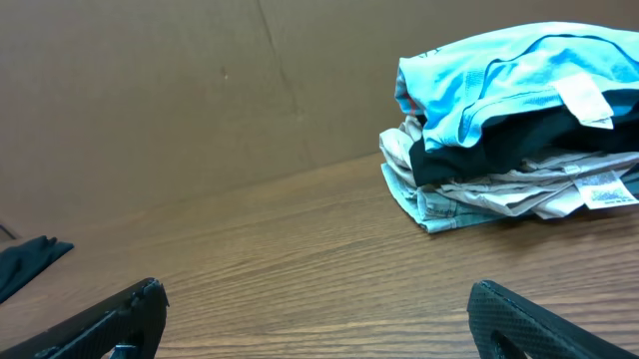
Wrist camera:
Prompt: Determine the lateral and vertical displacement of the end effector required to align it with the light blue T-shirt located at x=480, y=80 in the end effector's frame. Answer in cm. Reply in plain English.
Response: It's 16.0 cm to the right and 2.7 cm up.

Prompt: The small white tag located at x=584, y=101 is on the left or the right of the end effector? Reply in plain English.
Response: Confirmed: right.

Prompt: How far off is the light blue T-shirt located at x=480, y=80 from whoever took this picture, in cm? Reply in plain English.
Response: It's about 31.6 cm away.

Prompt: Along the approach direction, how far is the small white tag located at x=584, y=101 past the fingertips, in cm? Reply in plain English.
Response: Still 21.0 cm.

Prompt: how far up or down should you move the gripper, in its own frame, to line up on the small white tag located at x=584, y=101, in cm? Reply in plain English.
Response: Moving 1.7 cm up aligns it.

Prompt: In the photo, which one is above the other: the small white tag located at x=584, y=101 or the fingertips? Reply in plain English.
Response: In the photo, the small white tag located at x=584, y=101 is above the fingertips.

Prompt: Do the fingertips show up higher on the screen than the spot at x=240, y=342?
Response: Yes.

